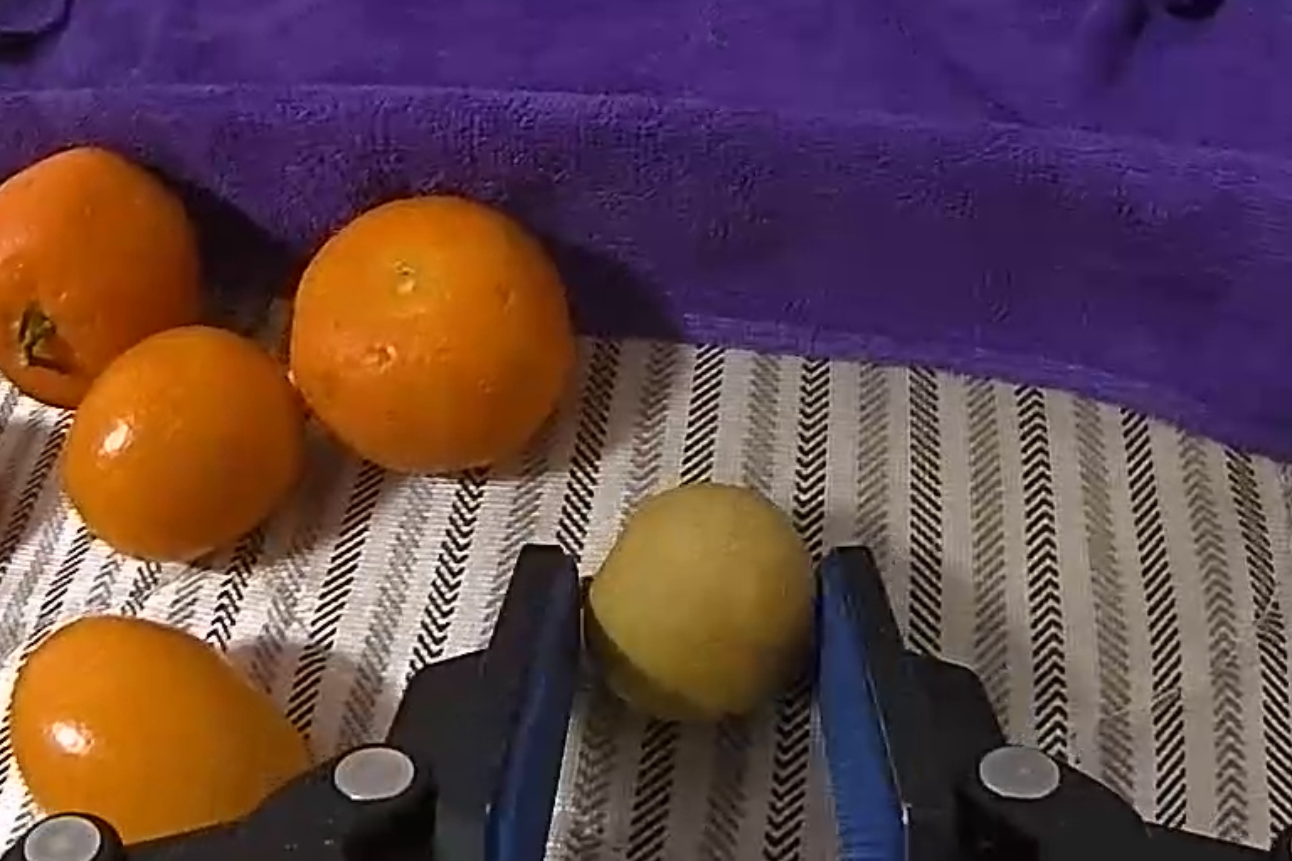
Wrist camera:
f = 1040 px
For my lab report, what is the width of the oval orange fruit at column 426, row 318? Give it in centimeters.

3.8 centimetres

How far away does the yellow-green fruit at column 707, row 577 sit from the point where this was shot? Give it in centimeters.

10.7 centimetres

Report the depth value at the towel at column 922, row 31. Give it in centimeters.

19.2 centimetres

